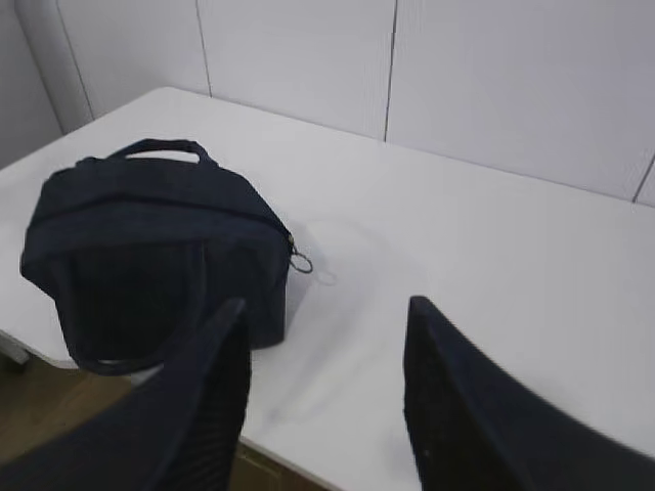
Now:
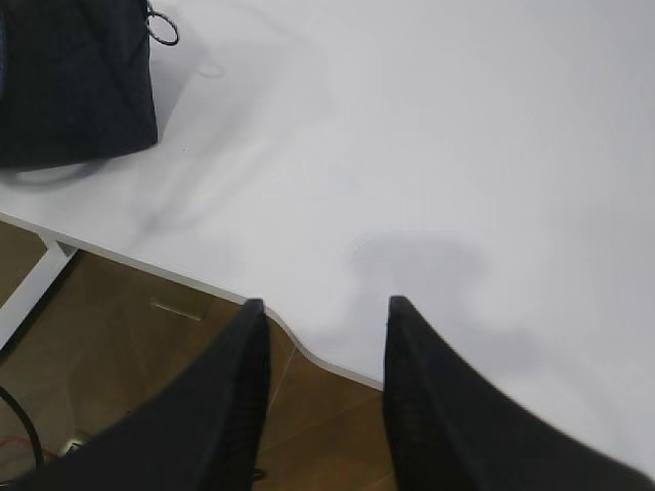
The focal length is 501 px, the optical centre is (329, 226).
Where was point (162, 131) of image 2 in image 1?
[287, 329]
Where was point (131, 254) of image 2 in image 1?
[259, 439]
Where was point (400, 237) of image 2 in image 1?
hidden
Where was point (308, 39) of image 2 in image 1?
[405, 253]
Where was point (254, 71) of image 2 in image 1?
[361, 279]
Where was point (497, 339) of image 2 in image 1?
out of view
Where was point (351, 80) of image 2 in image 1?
[440, 292]
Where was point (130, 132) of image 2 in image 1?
[267, 334]
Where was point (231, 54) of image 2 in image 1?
[344, 264]
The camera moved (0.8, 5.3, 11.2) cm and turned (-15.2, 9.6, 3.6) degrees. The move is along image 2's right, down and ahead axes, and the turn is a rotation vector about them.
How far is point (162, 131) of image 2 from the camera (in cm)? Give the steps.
In image 1: (287, 329)
Lens distortion: small
Corrected for the turn = (287, 329) rotated by (15.2, -9.6, -3.6) degrees = (204, 201)
Shift in y = 201 - 131 = 70 px
Pixels from centre = 201 - 226 = -25 px
Depth = (focal length × move down - pixels from centre × move ahead) / shift = (501 × 5.3 - (-25) × 11.2) / 70 = (2655.3 - (-280)) / 70 = 2935.3 / 70 = 41.9 cm
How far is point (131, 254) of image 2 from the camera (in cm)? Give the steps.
In image 1: (259, 439)
Lens distortion: small
Corrected for the turn = (259, 439) rotated by (15.2, -9.6, -3.6) degrees = (188, 306)
Shift in x = 188 - 131 = 57 px
Pixels from centre = 188 - 329 = -141 px
Depth = (focal length × move right - pixels from centre × move ahead) / shift = (501 × 0.8 - (-141) × 11.2) / 57 = (400.8 - (-1579.2)) / 57 = 1980 / 57 = 34.7 cm
